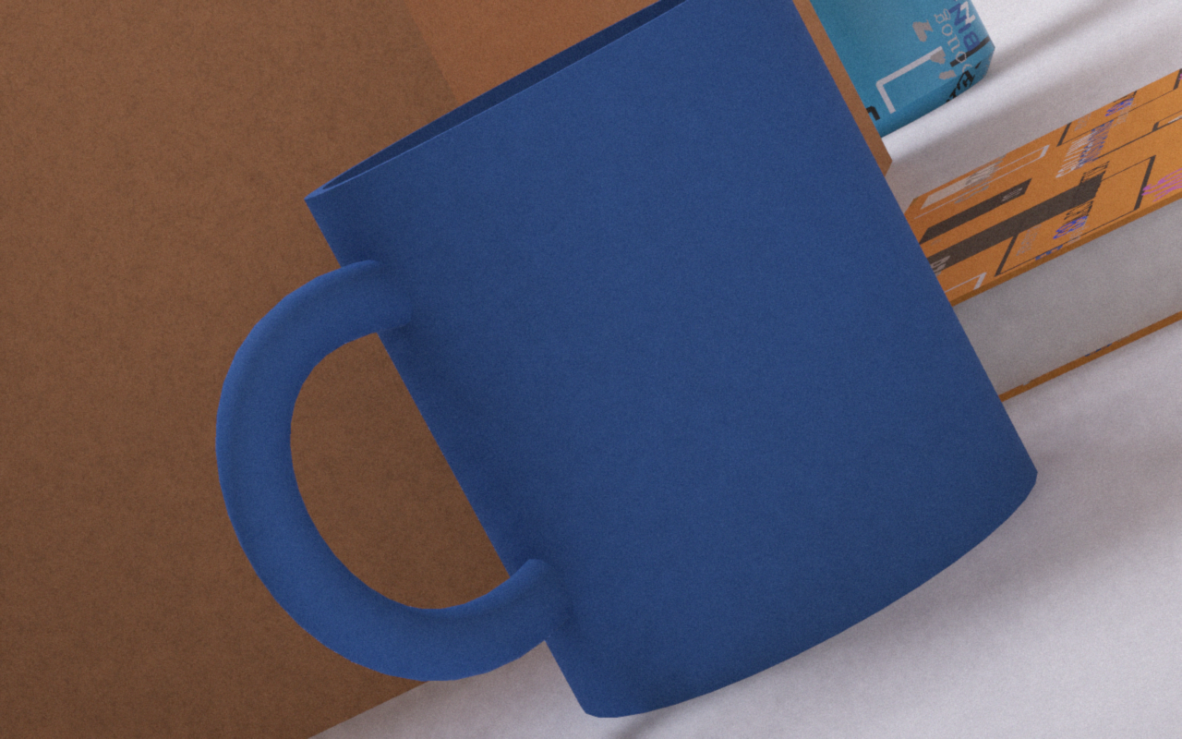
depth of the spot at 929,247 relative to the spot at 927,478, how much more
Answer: 150 mm.
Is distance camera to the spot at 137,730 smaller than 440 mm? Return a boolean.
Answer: False
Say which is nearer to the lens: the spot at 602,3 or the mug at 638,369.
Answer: The mug at 638,369.
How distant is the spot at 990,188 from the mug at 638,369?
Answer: 206 mm.
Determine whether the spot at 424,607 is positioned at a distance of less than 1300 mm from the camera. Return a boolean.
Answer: True
